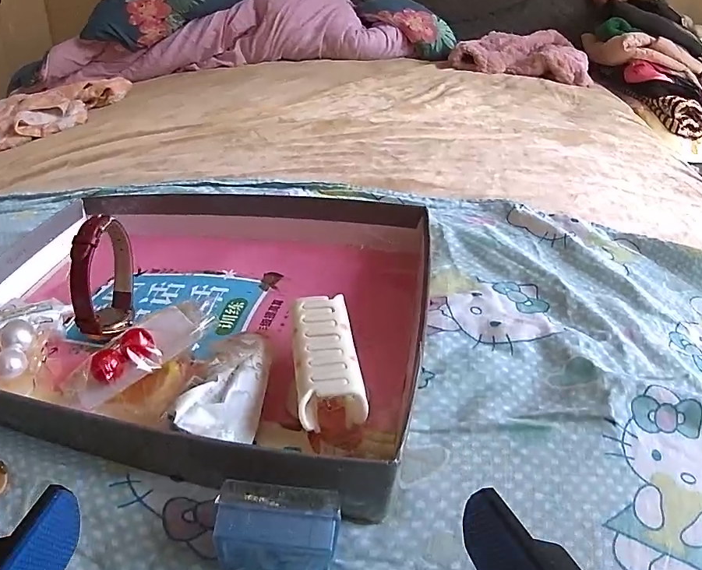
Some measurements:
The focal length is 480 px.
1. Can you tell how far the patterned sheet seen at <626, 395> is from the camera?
About 21.9 centimeters.
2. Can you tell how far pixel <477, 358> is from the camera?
About 25.7 centimeters.
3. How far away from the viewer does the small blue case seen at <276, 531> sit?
About 14.3 centimeters.
